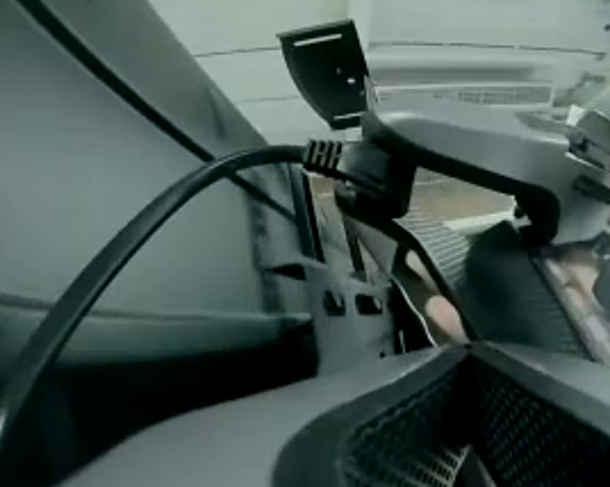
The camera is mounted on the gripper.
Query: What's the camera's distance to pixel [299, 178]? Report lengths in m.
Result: 0.357 meters
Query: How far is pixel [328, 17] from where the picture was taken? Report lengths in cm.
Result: 159.2 centimeters
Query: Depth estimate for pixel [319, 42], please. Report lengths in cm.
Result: 44.7 centimeters
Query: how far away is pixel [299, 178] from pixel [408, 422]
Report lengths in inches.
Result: 11.7 inches
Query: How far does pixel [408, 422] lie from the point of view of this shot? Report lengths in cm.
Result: 8.3 centimeters
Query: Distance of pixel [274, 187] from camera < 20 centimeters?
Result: No
